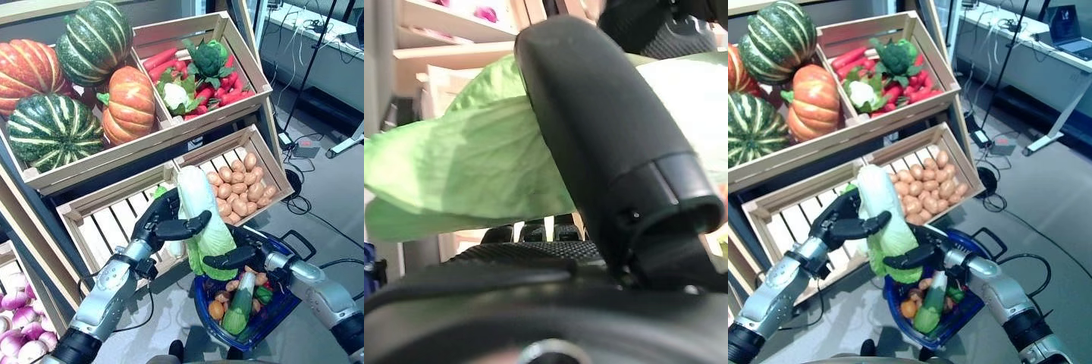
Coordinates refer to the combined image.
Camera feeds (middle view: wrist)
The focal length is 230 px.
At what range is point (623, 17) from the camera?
0.608 feet

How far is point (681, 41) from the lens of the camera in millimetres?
184

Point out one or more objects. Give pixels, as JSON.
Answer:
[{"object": "leaves", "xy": [468, 167]}]

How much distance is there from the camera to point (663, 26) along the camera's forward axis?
7.15 inches

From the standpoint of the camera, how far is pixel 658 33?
0.605 ft

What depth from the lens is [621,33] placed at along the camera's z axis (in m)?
0.19

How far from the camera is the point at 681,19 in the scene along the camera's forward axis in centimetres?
17.9
